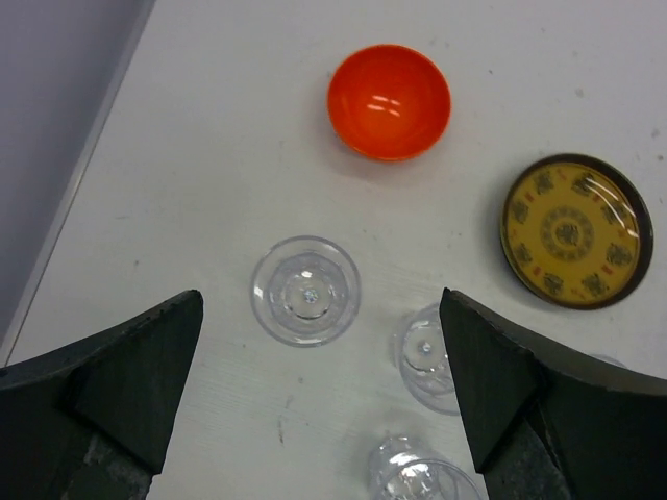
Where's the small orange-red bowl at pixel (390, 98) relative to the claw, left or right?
I'd say right.
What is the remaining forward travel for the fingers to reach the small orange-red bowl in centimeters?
Roughly 29 centimetres ahead of the tips.
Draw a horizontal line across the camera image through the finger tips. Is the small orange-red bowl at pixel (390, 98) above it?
Yes.
